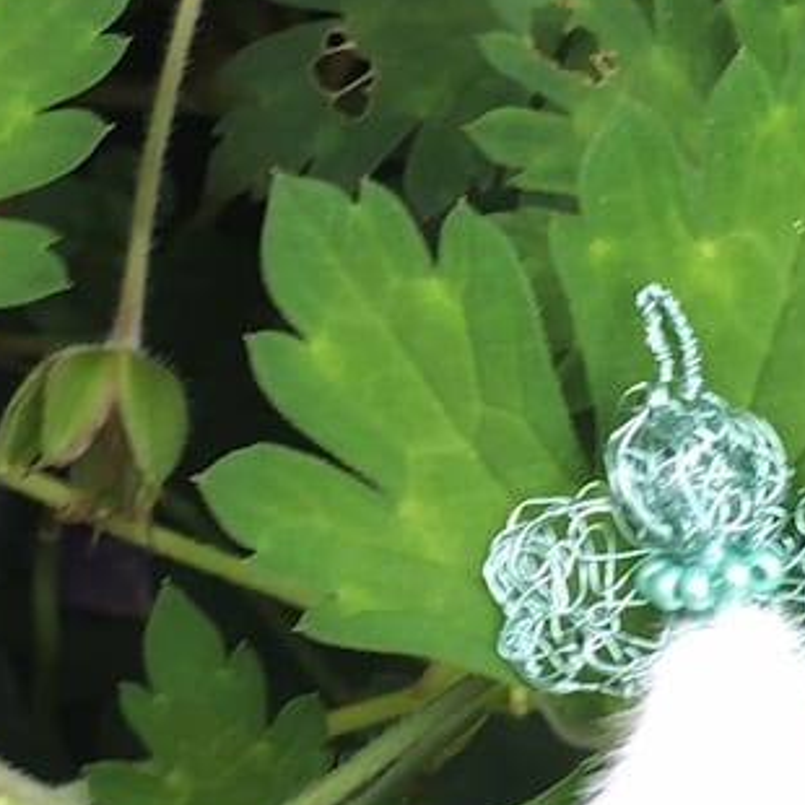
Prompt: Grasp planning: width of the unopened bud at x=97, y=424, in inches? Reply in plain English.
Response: The breadth of the unopened bud at x=97, y=424 is about 0.6 inches.

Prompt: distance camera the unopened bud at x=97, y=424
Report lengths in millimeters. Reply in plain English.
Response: The camera is separated from the unopened bud at x=97, y=424 by 267 millimeters.

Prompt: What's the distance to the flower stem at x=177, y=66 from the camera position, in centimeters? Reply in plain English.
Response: In camera coordinates, the flower stem at x=177, y=66 has a depth of 26.5 centimeters.

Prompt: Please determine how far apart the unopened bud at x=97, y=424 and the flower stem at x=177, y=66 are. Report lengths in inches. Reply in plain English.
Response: In the real scene, the unopened bud at x=97, y=424 and the flower stem at x=177, y=66 are separated by 1.2 inches, point to point.

